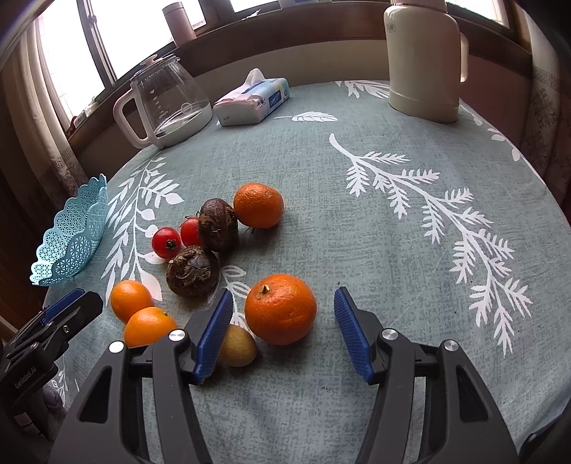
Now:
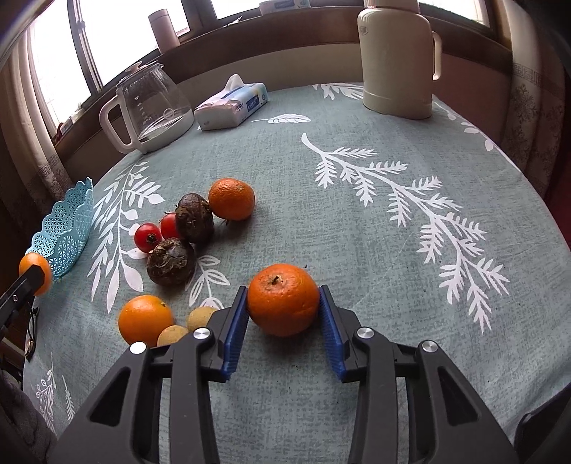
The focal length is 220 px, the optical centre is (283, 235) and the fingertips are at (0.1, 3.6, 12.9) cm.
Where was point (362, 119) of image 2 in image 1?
[391, 121]
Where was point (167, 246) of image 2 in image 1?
[189, 256]
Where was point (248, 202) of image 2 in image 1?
[277, 210]
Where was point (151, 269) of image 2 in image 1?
[171, 279]
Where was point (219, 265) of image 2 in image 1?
[245, 277]
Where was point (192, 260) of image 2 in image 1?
[216, 271]
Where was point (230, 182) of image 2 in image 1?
[257, 188]
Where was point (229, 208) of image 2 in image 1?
[257, 216]
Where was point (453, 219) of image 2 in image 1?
[485, 236]
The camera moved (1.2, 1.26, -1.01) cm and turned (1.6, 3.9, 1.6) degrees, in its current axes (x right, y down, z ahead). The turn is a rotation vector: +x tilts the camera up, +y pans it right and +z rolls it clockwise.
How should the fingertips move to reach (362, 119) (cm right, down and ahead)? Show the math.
Match in image 1: (391, 121)
Lens distortion: too large to triangulate
Depth by eye ≈ 26.5 cm
Right of the camera ≈ 11.1 cm
Down from the camera ≈ -16.4 cm
From the fingertips = (right, down, depth) - fingertips = (11.1, -16.4, 26.5) - (0.1, 3.6, 12.9) = (11.0, -20.0, 13.6) cm
Between the fingers? no
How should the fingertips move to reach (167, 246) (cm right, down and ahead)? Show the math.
Match in image 1: (189, 256)
Lens distortion: noticeable, but triangulation still works here
Without the rotation = (189, 256) rotated by (-1.6, -3.9, -1.6) degrees = (171, 266)
Shift in y = 266 - 246 = 20 px
Pixels from centre = 266 - 235 = 31 px
Depth = (focal length · move down - pixels from centre · move ahead) / shift = (220 · 1.26 - 31 · (-1.01)) / 20 = (277.2 - (-31.31)) / 20 = 308.51 / 20 = 15.4 cm
Right of the camera ≈ -9.0 cm
Down from the camera ≈ 0.9 cm
From the fingertips = (right, down, depth) - fingertips = (-9.0, 0.9, 15.4) - (0.1, 3.6, 12.9) = (-9.1, -2.7, 2.5) cm
Between the fingers? no
